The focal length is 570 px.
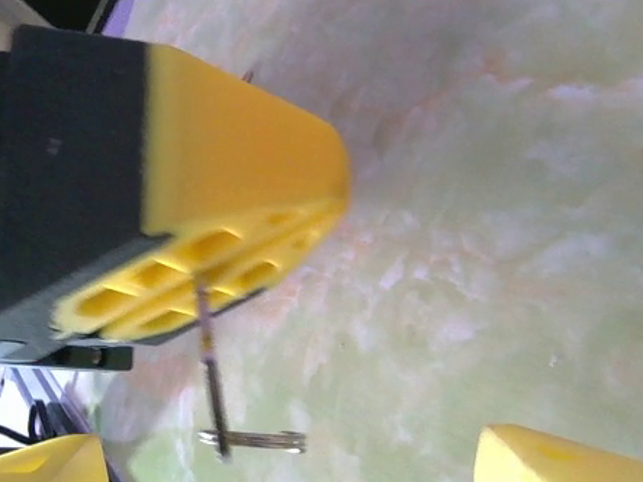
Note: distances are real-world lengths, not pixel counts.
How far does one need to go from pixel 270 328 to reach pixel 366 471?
0.298 feet

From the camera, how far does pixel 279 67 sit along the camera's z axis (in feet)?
1.114

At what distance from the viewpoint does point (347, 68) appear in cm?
28.8

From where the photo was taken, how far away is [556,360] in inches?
6.96

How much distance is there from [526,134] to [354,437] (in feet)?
0.435

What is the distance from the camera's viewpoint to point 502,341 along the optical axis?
19.1cm

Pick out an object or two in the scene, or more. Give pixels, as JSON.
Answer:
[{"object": "key", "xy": [211, 366]}, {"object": "small ring", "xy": [264, 440]}]

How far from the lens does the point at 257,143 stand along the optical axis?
0.099 meters

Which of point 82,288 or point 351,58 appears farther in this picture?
point 351,58

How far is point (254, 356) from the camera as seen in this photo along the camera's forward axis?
291mm

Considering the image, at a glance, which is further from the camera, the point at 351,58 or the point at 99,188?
the point at 351,58

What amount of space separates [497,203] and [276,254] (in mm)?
114

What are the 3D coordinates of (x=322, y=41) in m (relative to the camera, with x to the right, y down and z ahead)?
(0.001, -0.110, 0.311)

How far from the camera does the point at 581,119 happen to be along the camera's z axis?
0.189 metres

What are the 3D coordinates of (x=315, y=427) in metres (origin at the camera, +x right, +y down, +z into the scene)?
(-0.003, 0.081, 0.247)

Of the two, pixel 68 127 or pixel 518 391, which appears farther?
pixel 518 391

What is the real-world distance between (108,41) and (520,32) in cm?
16.7

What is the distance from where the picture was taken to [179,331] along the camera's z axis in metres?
0.137
